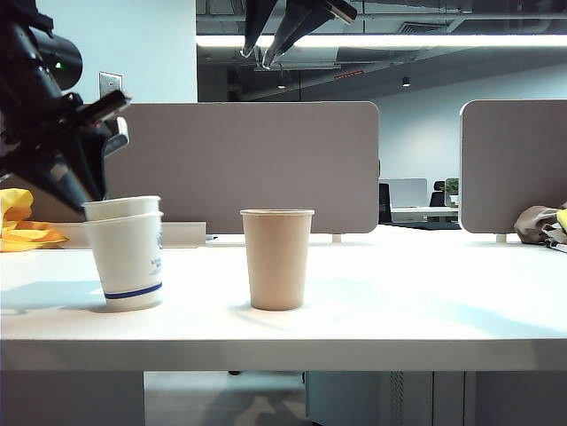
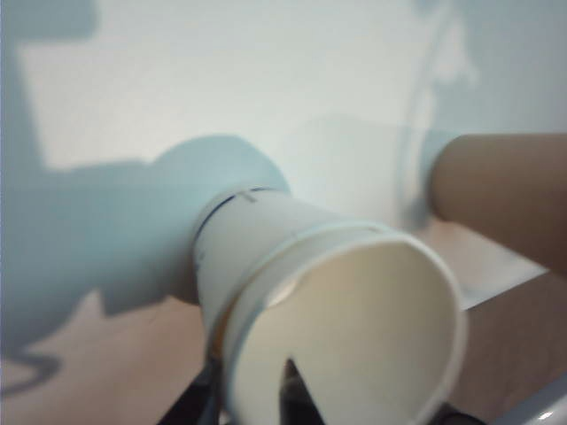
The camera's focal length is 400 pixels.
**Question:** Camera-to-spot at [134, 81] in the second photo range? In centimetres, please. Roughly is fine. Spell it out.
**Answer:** Fifteen centimetres

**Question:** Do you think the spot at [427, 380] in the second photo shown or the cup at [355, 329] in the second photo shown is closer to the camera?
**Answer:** The spot at [427, 380] in the second photo shown

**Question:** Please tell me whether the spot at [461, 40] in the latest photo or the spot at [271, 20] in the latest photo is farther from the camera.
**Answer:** The spot at [461, 40] in the latest photo

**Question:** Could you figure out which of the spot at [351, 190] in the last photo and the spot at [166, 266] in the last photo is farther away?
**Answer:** The spot at [351, 190] in the last photo

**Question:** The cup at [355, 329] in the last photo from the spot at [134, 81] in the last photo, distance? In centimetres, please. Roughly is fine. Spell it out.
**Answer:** Thirteen centimetres

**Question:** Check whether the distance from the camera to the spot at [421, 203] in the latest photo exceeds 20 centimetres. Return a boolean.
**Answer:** True

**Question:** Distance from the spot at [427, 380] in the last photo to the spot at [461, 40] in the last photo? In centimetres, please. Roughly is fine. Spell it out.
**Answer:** Eighteen centimetres

